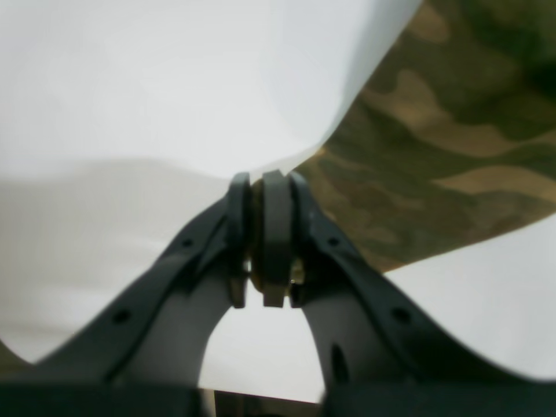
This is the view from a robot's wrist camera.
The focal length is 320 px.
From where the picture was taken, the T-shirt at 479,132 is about 14.8cm away.
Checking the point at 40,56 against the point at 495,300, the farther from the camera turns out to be the point at 40,56.
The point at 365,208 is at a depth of 16.3cm.
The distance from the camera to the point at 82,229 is 20.8cm.
